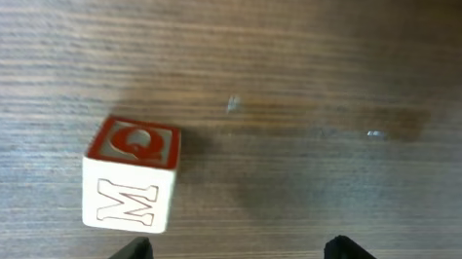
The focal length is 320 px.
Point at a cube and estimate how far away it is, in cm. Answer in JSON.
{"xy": [134, 150], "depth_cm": 10.9}
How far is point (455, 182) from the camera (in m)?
0.164
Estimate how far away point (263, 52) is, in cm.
11.8
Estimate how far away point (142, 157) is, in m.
0.107
